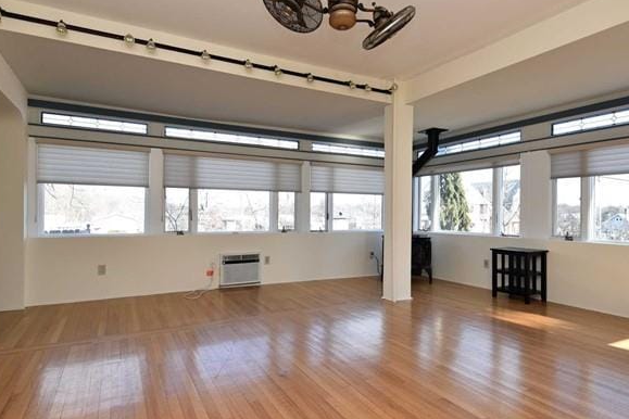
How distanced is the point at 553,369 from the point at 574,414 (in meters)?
0.64

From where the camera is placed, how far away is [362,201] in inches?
269

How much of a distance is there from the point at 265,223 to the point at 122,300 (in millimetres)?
2291

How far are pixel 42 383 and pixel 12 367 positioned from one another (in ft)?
1.48

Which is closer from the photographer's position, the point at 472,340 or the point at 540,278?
the point at 472,340

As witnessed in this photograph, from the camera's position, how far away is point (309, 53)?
3.75m

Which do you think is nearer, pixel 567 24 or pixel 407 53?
pixel 567 24

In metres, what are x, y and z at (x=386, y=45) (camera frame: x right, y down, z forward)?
(0.68, -1.55, 3.53)

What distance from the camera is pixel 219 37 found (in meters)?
3.43

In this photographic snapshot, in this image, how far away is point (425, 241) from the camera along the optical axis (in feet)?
19.7

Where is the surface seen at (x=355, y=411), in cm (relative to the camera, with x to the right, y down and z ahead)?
(23, 114, 205)

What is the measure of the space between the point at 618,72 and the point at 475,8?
1837mm

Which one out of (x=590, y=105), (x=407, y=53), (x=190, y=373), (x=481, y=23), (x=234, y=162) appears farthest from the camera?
(x=234, y=162)

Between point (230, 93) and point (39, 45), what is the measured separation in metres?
1.78

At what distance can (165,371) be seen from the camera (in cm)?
255

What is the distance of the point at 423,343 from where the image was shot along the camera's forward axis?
3147 mm

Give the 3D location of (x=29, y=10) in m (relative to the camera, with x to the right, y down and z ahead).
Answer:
(-2.21, -1.55, 2.92)

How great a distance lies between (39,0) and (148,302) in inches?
127

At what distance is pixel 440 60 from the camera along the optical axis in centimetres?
391

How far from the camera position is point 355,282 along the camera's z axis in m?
5.93

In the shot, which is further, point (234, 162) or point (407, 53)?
point (234, 162)

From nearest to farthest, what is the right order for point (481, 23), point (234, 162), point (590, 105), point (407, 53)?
point (481, 23) → point (407, 53) → point (590, 105) → point (234, 162)

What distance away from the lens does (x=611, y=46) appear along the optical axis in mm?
3003
